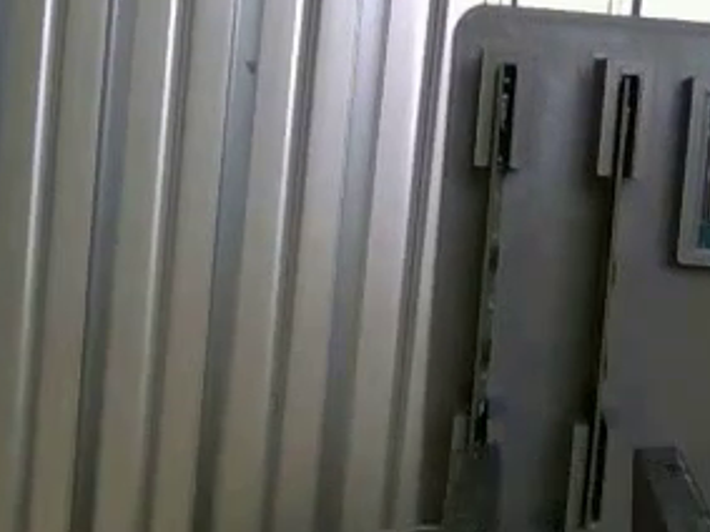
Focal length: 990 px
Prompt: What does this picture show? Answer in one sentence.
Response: It shows a ribbed silvery surface beside a dark grey panel that has two long, slotted strips on it.

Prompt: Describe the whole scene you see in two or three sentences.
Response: A shiny, ribbed metallic-looking surface with long, nearly vertical ridges fills the left side. On the right is a flat dark grey panel with a rounded corner, carrying two long narrow strips with dark slots at their ends. Part of a framed piece shows at the right edge, and a dark blocky object is in the lower right corner.

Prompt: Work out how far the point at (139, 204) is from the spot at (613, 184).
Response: ~15.2 cm

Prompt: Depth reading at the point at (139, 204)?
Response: ~32.9 cm

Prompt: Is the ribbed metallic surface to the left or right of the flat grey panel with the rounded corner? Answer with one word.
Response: Left

